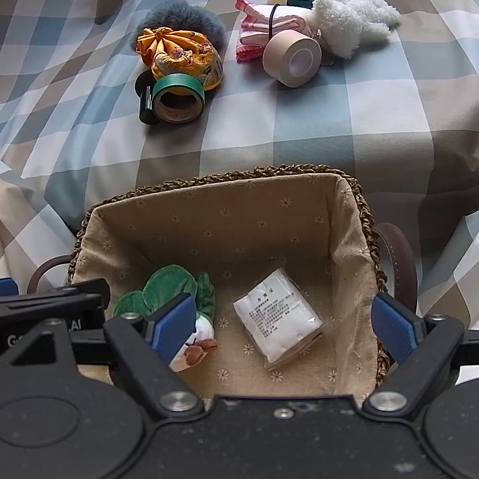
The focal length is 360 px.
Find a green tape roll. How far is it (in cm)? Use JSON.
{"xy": [176, 94], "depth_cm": 30.4}
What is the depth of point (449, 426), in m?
0.050
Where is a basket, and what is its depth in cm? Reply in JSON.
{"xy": [304, 219], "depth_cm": 28.3}
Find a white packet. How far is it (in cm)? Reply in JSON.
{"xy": [280, 320], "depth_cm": 26.5}
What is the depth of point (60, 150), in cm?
34.3
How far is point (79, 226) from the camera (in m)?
0.313
